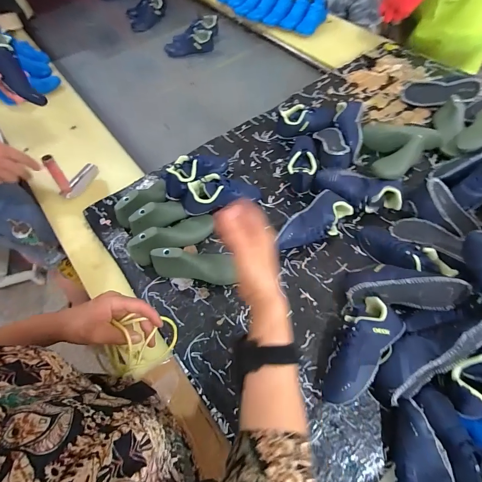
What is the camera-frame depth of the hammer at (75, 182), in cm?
78.6
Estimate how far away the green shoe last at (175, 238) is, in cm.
68.7
